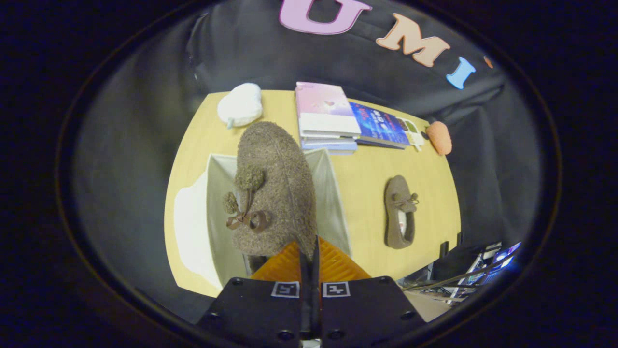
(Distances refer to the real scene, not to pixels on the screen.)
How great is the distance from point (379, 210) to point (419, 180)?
0.824 feet

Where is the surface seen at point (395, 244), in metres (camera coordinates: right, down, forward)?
(0.205, 0.185, 0.327)

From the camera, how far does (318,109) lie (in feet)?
1.229

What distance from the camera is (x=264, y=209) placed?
0.128 meters

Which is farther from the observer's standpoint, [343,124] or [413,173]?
[413,173]

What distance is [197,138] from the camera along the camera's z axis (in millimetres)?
368

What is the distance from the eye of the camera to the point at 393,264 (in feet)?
1.116

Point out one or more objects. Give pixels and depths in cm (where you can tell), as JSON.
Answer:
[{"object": "open storage box", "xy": [333, 193], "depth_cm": 22.3}, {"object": "bench", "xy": [367, 169], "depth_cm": 45.0}, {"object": "fuzzy brown shoe", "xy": [275, 188]}]

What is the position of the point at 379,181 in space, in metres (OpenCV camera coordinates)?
(0.196, 0.004, 0.441)

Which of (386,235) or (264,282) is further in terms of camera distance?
(386,235)

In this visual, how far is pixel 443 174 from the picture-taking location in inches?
22.08

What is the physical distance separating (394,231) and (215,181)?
0.400 m

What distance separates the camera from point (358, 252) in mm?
337

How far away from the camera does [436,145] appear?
1.921ft

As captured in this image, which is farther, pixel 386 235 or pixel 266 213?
pixel 386 235

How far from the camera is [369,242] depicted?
35.3 centimetres

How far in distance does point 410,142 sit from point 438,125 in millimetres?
280

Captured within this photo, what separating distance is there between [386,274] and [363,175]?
334 millimetres
